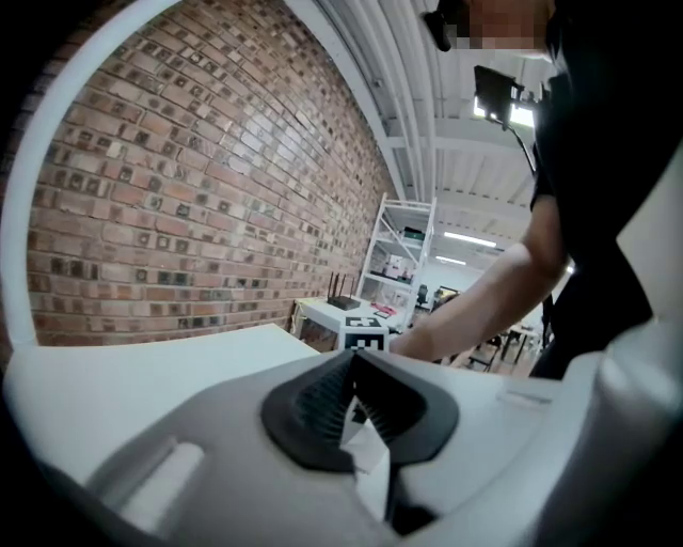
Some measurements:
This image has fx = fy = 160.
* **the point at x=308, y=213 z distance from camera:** 1015mm.
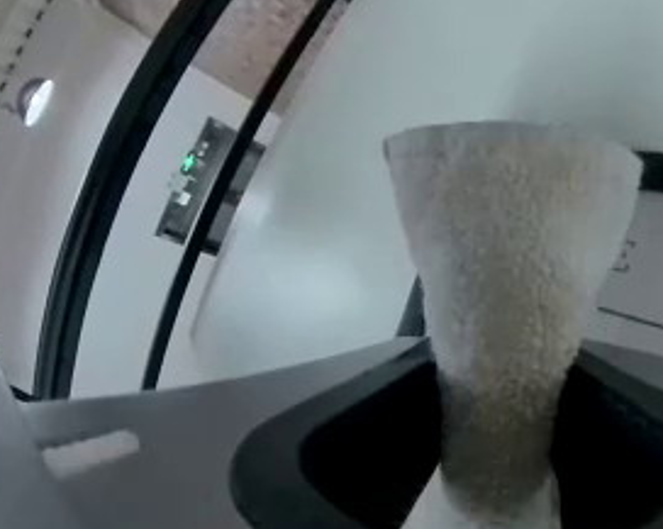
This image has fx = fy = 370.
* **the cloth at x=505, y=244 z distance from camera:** 72mm.
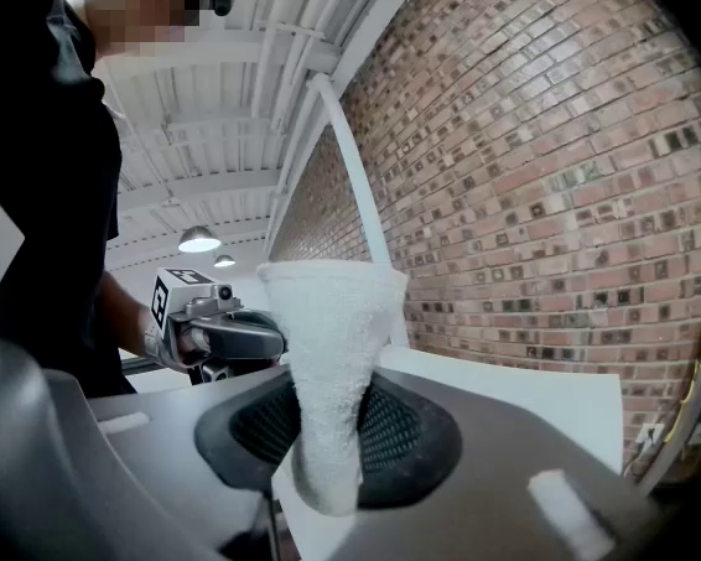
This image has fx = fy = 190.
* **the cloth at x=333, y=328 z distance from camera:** 78mm.
